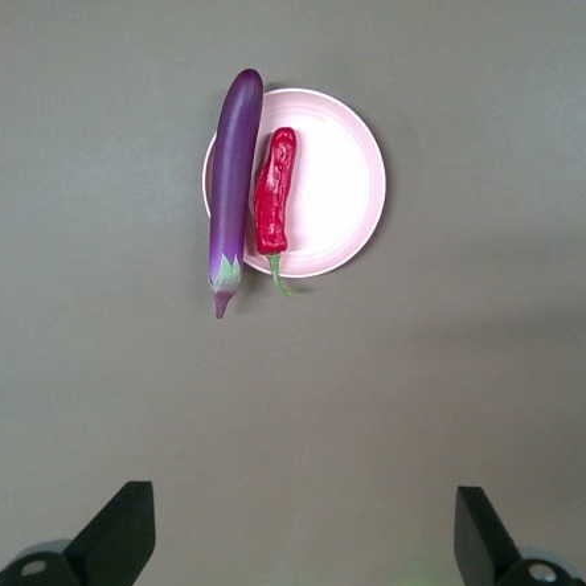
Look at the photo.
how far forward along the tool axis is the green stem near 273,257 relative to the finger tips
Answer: 41.3 cm more.
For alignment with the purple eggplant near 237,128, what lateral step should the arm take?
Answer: 8.8 cm left or so.
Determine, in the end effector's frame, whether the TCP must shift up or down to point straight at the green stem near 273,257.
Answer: For pointing at the green stem near 273,257, the required vertical shift in the tool frame is up.
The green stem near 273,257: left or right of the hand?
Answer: Hmm, left.
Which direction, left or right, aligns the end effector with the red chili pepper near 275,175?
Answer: Looks like left.
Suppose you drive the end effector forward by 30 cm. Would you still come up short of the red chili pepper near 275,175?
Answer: Yes.
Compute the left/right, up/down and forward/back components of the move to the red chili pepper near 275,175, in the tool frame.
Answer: Move the gripper 5.5 cm left, 18.4 cm up and 38.9 cm forward.
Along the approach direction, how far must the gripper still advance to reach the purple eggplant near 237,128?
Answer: Roughly 35.8 cm ahead of the tips.
